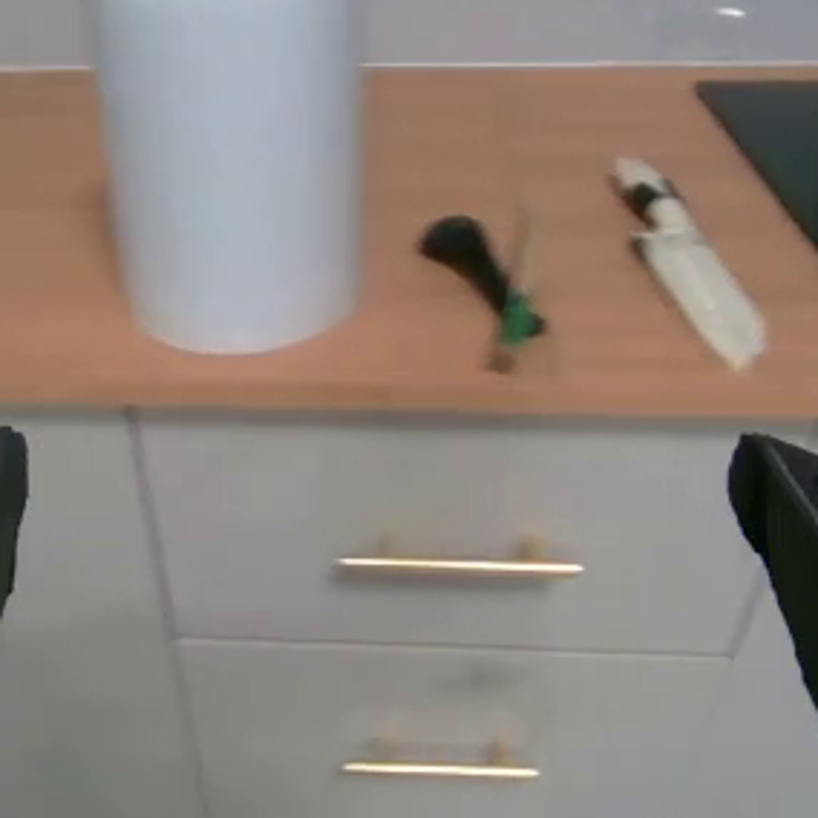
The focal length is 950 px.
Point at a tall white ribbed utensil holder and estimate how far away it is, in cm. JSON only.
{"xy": [226, 38], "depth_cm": 41.6}
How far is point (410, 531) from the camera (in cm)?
57.9
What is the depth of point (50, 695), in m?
0.717
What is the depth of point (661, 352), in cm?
51.8
